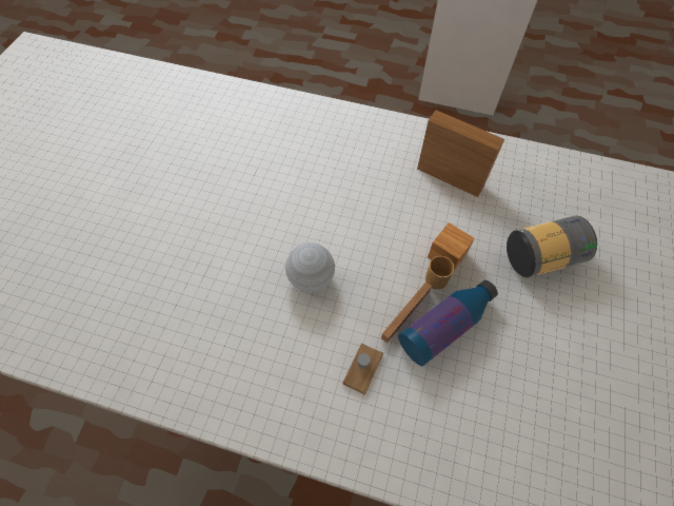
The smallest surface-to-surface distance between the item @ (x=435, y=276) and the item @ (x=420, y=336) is 22 millimeters.
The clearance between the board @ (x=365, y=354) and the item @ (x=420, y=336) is 28 millimeters.
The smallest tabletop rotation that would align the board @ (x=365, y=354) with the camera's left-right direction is 64°.
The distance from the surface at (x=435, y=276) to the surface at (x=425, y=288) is 24 millimeters.
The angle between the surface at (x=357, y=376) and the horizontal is 0°.
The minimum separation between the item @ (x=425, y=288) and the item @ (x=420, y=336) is 9 millimeters.
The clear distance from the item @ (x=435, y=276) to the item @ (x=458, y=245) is 6 millimeters.
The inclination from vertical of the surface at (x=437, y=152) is 0°.
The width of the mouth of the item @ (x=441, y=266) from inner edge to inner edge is 34 millimeters.
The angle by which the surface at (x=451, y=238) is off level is 0°.
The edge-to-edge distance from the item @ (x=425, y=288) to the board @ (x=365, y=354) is 19 millimeters.
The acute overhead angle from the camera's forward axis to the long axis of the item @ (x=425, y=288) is 40°.
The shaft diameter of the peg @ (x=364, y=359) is 17 millimeters.
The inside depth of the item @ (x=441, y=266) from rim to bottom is 41 millimeters.
